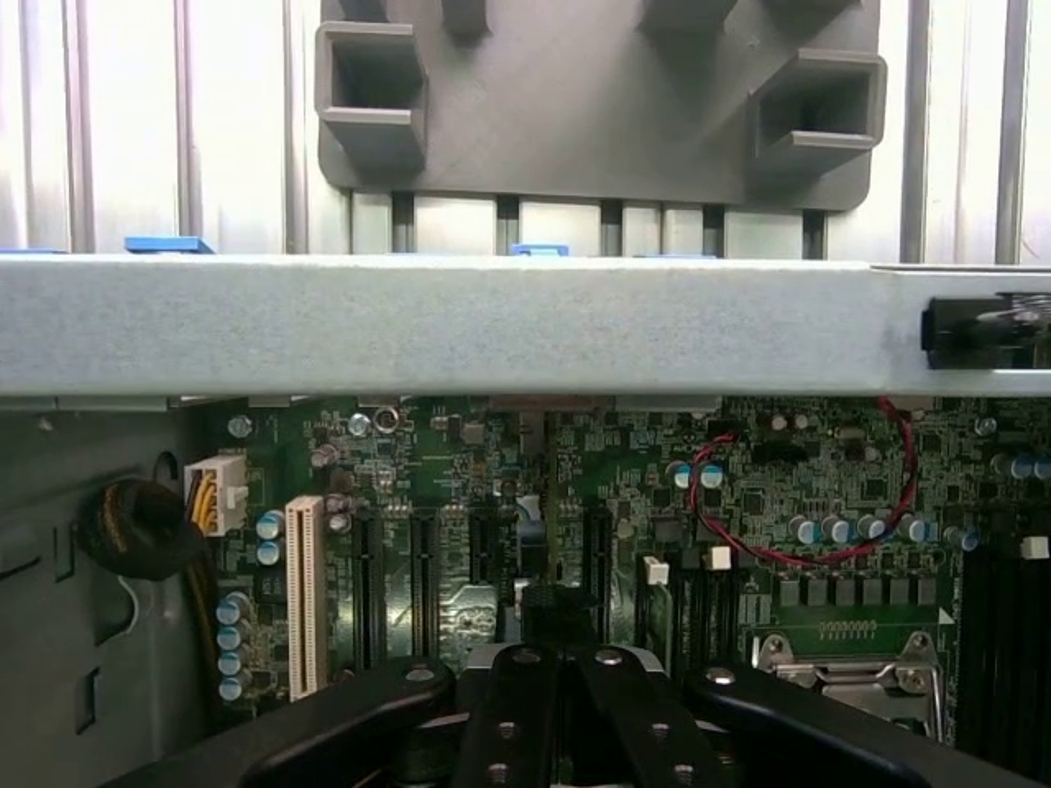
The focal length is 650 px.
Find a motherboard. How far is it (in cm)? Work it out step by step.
Location: (764, 532)
Edge pixels: (217, 570), (963, 570)
Apparent size = 963 - 217 = 746 px
True size ≈ 27.4 cm
Distance from the camera = focal length · true size / apparent size = 650 · 27.4 / 746 = 23.9 cm
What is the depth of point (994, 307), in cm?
8.2
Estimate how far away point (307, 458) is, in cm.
22.8
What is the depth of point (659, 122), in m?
0.242
